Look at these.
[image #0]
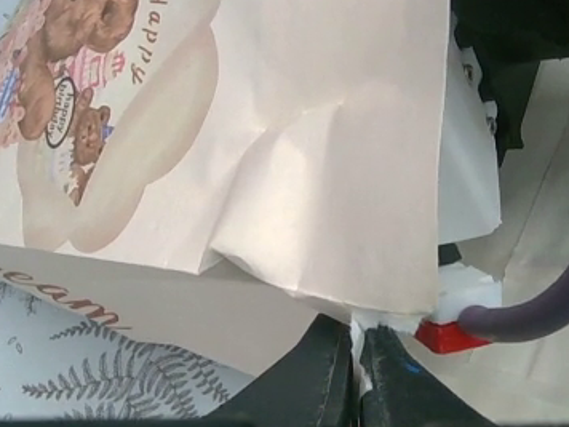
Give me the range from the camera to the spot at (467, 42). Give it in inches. 6.6 inches
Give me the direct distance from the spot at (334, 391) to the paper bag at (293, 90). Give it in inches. 2.7 inches
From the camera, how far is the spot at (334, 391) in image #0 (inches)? 3.5 inches
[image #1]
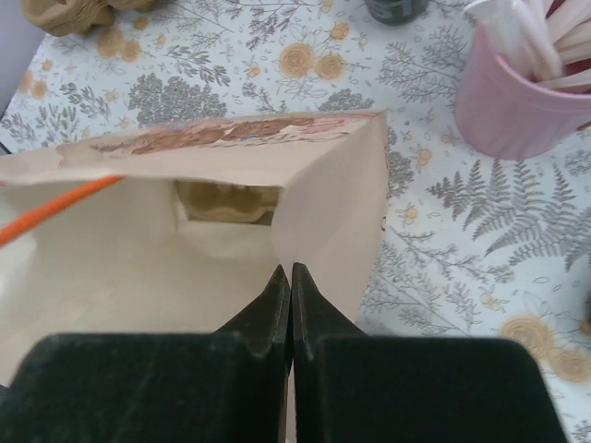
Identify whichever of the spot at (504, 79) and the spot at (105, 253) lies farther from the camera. the spot at (105, 253)
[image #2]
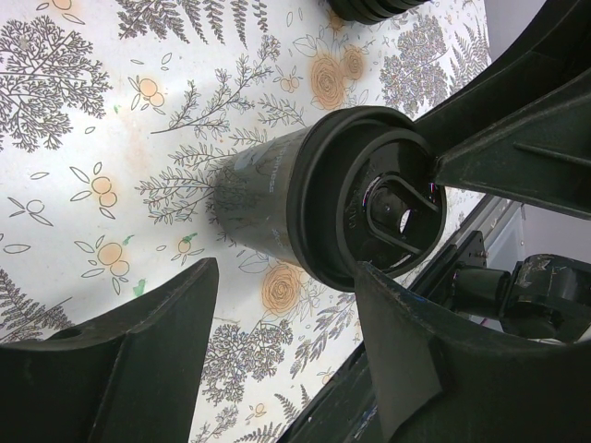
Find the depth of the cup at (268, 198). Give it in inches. 6.8 inches
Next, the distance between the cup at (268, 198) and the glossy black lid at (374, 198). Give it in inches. 2.0 inches
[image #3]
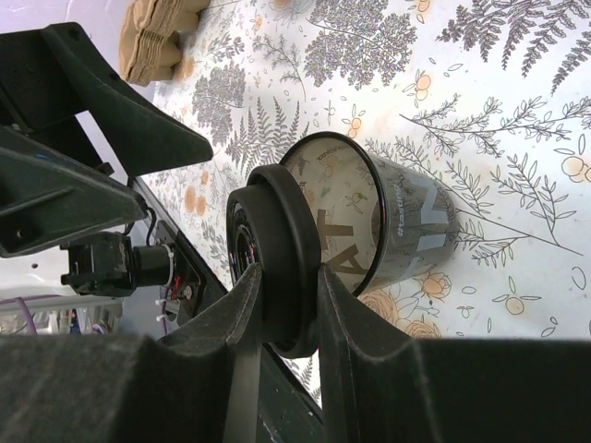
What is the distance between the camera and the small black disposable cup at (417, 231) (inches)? 6.8 inches
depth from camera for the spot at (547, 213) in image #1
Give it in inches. 12.8 inches
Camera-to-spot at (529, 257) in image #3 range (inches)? 7.5 inches
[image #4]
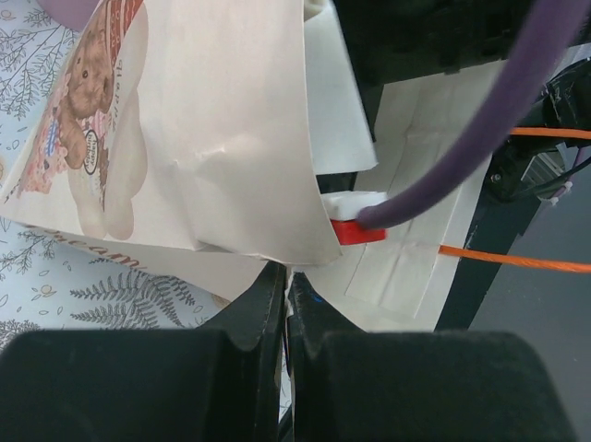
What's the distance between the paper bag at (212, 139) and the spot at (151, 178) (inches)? 1.4 inches
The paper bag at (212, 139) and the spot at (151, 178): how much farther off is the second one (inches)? 0.8 inches
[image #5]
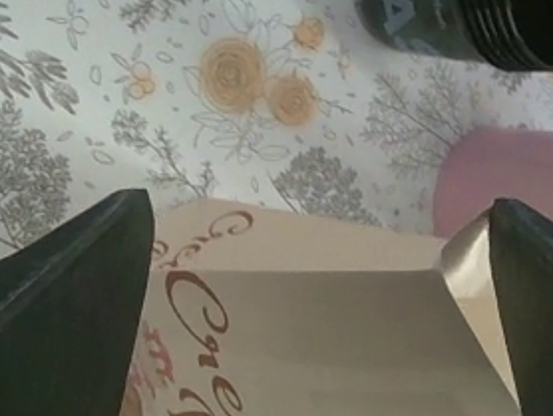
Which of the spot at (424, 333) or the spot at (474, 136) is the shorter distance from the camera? the spot at (424, 333)
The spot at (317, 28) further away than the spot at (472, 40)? yes
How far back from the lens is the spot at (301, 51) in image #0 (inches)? 5.2 inches
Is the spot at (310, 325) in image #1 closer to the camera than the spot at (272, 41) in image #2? yes
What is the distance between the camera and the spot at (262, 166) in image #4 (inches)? 3.9 inches
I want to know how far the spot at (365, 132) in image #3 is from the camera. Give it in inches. 11.0 inches
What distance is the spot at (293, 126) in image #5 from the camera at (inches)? 17.1 inches
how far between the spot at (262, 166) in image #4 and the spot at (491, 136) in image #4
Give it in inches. 2.2 inches
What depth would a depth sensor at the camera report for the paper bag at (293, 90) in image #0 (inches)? 5.3 inches
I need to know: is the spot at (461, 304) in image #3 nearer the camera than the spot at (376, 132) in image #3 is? yes
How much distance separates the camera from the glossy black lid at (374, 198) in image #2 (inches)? 6.4 inches
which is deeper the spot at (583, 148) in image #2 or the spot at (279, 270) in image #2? the spot at (279, 270) in image #2
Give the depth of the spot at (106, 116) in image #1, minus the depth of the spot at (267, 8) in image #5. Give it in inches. 3.1 inches
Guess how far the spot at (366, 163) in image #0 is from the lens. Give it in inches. 4.8 inches
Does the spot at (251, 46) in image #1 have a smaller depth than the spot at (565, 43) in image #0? no
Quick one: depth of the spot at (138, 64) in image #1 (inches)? 18.8 inches
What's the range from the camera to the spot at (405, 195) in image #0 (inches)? 4.5 inches
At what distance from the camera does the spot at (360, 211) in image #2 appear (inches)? 6.2 inches
